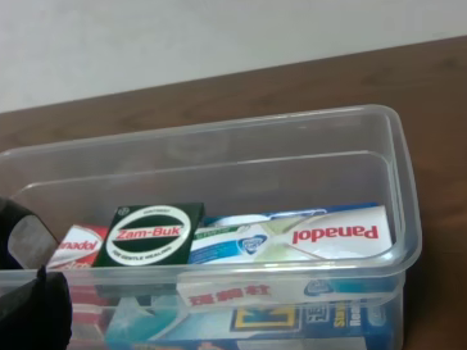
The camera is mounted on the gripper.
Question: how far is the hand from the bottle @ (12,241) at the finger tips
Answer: ~27.0 cm

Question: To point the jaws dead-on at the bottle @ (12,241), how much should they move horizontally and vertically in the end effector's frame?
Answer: left by 18.6 cm; down by 10.4 cm

